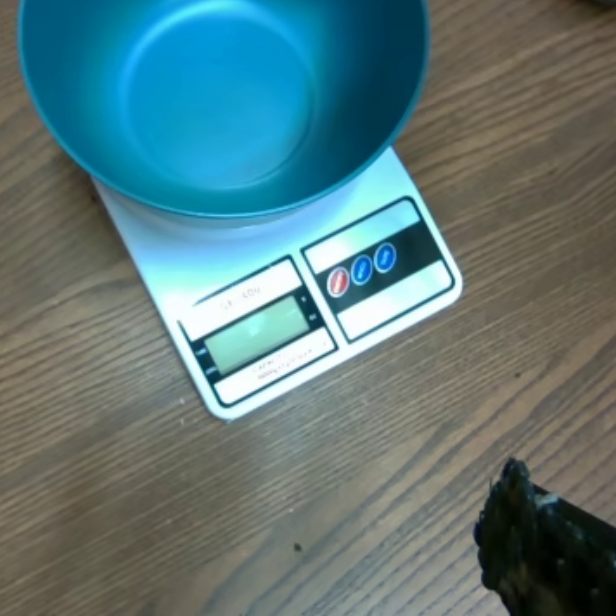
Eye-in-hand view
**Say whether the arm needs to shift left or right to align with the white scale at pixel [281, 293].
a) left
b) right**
b

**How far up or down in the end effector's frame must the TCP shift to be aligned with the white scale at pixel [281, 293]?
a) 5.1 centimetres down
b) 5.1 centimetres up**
a

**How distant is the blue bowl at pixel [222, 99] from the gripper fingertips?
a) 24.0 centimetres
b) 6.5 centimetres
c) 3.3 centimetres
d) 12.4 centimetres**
a

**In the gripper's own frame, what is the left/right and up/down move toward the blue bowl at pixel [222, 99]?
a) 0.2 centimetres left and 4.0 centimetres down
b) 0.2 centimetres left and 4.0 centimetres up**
b

